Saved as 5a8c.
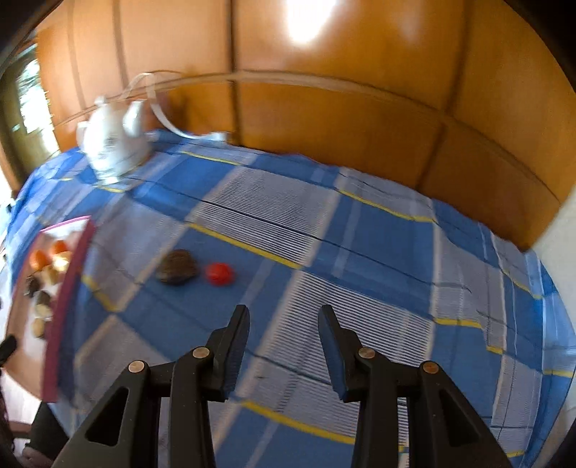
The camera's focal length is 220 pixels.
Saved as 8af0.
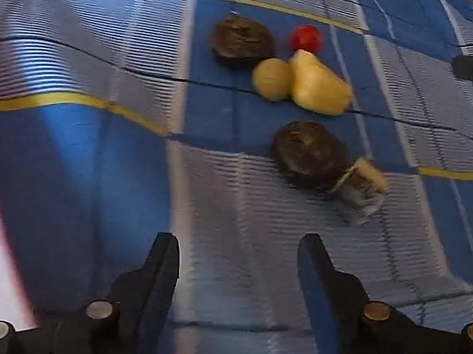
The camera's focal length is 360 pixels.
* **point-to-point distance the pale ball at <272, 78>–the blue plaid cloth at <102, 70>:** 109 mm
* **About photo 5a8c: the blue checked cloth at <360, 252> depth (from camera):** 268 mm
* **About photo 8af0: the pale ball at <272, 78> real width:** 27 mm
